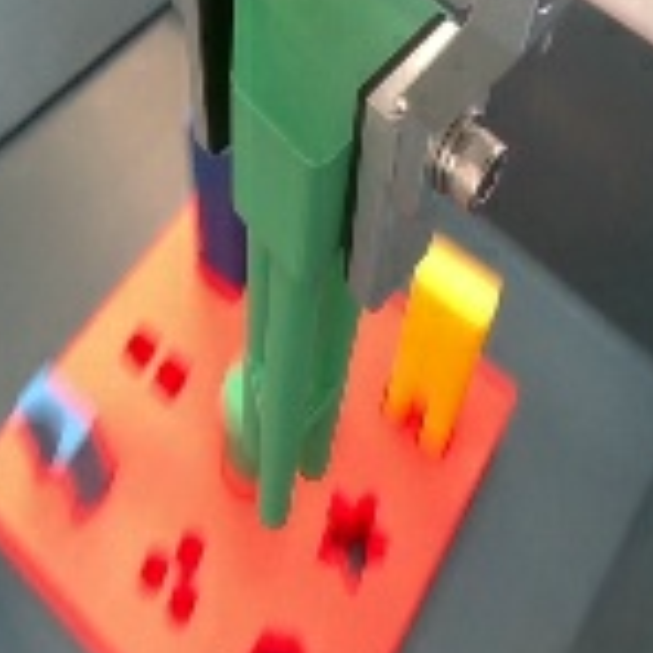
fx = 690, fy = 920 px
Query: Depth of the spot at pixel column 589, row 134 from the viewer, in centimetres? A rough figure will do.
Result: 45 cm
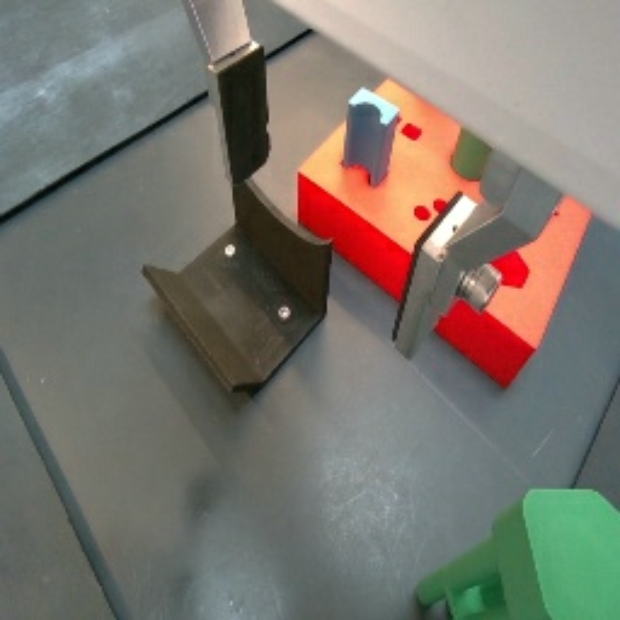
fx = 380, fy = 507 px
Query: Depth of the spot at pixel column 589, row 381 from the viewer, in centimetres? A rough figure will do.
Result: 32 cm
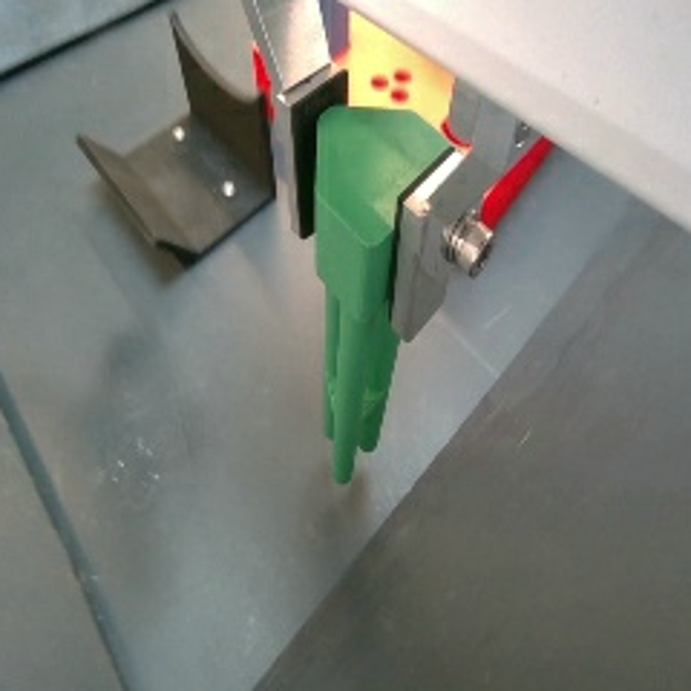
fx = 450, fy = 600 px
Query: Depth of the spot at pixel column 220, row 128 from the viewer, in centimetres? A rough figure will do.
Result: 38 cm
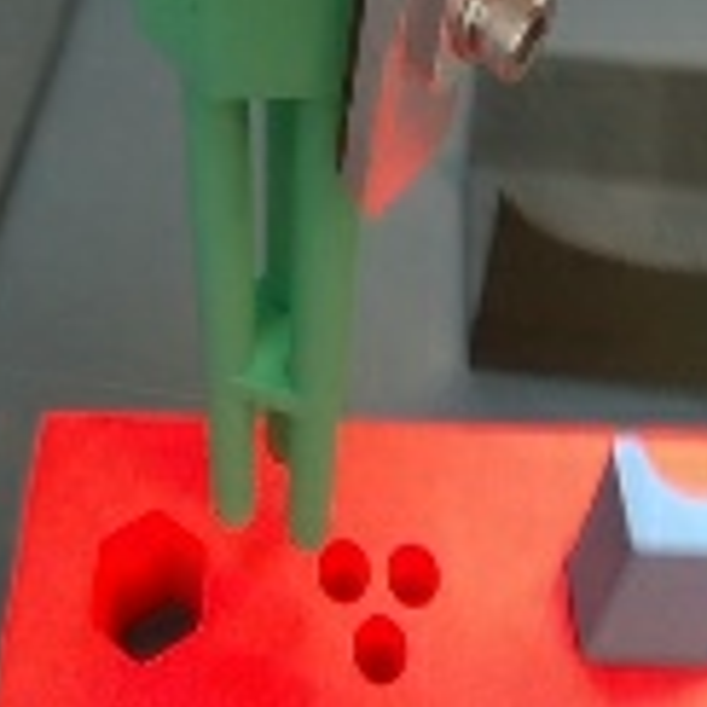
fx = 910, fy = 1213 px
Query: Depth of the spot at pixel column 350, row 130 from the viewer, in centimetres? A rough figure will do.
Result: 15 cm
